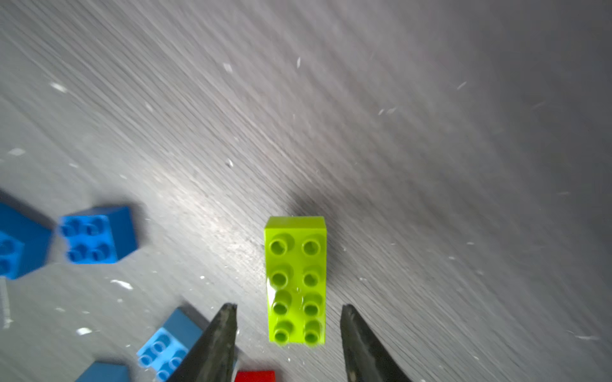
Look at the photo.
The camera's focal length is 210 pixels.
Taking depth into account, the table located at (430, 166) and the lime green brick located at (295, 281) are 4.1 inches apart.
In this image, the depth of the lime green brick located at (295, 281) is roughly 4.3 inches.
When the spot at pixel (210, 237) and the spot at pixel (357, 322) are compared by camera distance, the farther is the spot at pixel (210, 237).
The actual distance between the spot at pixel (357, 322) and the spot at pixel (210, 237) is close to 4.4 inches.
